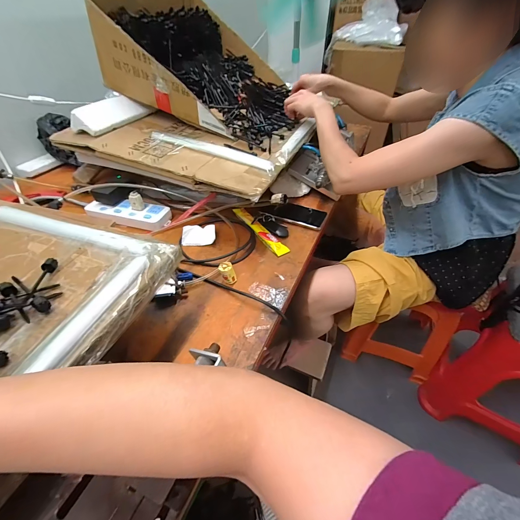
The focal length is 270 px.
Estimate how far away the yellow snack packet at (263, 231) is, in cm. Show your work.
Opposite edges: (233, 209), (285, 254)
Physical size ≈ 16.3 cm
Size in pixels = √((285 - 233)² + (254 - 209)²) = 69 px
Distance from the camera = focal length · physical size / size in pixels = 270 · 16.3 / 69 = 63.8 cm
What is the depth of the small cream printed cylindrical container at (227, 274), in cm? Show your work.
Opposite edges: (223, 262), (232, 284)
Physical size ≈ 4.6 cm
Size in pixels = √((232 - 223)² + (284 - 262)²) = 24 px
Distance from the camera = focal length · physical size / size in pixels = 270 · 4.6 / 24 = 51.8 cm
